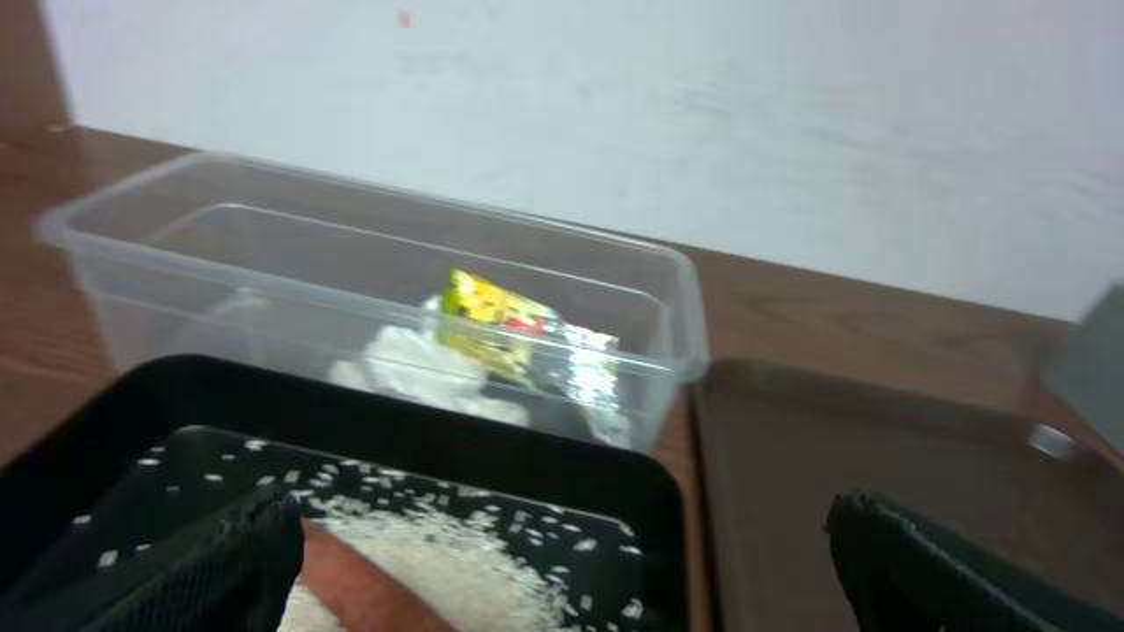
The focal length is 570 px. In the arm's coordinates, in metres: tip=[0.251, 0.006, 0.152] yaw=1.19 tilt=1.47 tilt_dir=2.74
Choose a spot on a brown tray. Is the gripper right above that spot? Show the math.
Brown tray: pixel (810, 438)
Spot straight below the gripper: below the picture
Gap right in the picture ≈ 0.196 m
Gap up in the picture ≈ 0.215 m
Picture right, in the arm's axes = (cos(yaw), sin(yaw)) = (cos(1.19), sin(1.19)) = (0.372, 0.928)
Picture up, in the arm's axes = (-sin(yaw), cos(yaw)) = (-0.928, 0.372)
Move = gap right * picture right + gap up * picture up = 0.196 * (0.372, 0.928) + 0.215 * (-0.928, 0.372) = (-0.127, 0.262) m
Goal = tip + move = (0.251, 0.006) + (-0.127, 0.262) = (0.124, 0.268) m
Length of the move = sqrt((-0.127)^2 + 0.262^2) = 0.291 m
Lined up (within 0.02 m)? 0.291 >= 0.02, so no
